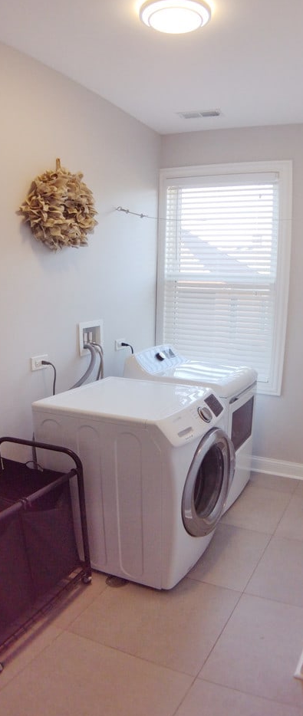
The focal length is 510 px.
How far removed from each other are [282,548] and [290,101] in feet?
7.86

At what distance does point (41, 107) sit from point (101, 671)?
7.95 feet

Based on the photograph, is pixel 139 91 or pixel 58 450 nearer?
pixel 58 450

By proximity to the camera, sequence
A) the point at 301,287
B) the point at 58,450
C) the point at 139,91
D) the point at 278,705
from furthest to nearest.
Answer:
the point at 301,287
the point at 139,91
the point at 58,450
the point at 278,705

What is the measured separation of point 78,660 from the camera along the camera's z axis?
185 centimetres

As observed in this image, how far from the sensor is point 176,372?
299cm

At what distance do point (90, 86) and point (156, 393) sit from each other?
1649 millimetres

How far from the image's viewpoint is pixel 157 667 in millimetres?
1825

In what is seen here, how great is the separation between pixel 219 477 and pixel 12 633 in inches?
45.7

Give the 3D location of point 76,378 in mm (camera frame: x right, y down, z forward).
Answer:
(-422, 115, 2845)

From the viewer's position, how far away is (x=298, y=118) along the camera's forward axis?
121 inches

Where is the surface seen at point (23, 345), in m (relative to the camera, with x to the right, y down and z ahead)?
(-0.61, -0.06, 2.40)

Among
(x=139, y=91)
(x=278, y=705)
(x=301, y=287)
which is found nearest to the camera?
(x=278, y=705)

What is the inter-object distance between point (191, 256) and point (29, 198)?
1.58 metres

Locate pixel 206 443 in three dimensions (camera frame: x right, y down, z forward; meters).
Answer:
(0.25, 0.38, 2.25)

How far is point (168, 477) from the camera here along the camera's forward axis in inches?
80.4

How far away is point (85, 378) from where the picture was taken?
2.88 meters

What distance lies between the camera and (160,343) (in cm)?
382

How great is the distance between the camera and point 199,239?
3.60m

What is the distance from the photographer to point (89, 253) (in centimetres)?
288

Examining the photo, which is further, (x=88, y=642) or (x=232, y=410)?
(x=232, y=410)

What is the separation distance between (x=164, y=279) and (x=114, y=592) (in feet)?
7.33
